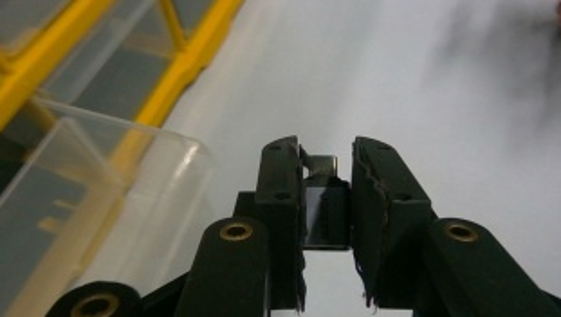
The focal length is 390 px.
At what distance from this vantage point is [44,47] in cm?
19.1

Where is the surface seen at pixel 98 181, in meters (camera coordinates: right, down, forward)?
(-0.114, 0.014, 0.248)

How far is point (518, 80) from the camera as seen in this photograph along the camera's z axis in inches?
12.46

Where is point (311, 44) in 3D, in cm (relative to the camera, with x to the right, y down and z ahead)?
(2.8, -10.2, 35.0)

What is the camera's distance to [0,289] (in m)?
0.203

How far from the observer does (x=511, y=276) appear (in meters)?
0.060

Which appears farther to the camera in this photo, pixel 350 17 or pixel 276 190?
pixel 350 17

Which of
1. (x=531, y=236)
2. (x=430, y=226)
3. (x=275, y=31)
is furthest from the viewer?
(x=275, y=31)

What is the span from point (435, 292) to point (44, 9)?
0.210m

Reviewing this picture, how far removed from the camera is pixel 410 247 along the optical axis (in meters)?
0.076

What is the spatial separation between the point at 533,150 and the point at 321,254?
0.577ft

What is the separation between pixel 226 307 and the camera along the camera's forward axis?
0.055 metres

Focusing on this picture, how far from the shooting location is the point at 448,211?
0.261m

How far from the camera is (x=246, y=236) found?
7.2cm

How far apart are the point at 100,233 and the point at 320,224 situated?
210 millimetres

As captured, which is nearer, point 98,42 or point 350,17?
point 98,42
